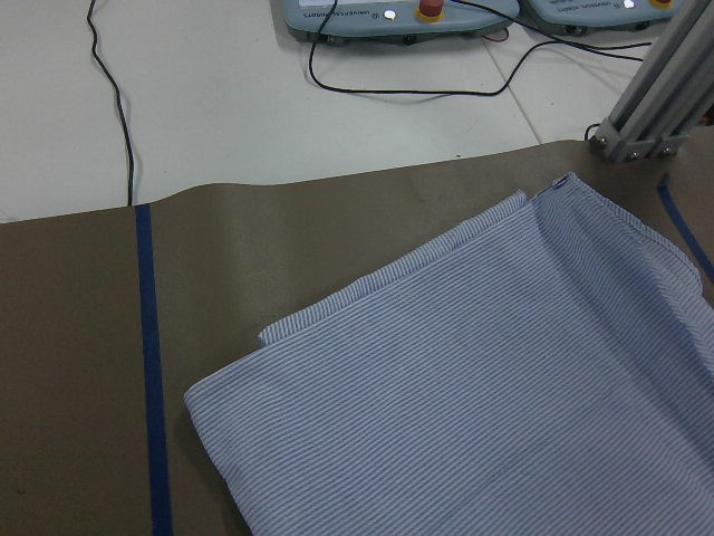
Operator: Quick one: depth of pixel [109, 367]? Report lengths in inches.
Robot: 12 in.
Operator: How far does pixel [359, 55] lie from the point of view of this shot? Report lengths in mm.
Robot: 638 mm.
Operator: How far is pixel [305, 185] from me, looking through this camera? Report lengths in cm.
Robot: 39 cm.
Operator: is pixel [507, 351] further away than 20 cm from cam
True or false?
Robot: True.
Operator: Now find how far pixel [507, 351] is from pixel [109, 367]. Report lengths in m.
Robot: 0.25 m.
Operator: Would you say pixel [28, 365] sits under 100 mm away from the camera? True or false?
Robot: False.
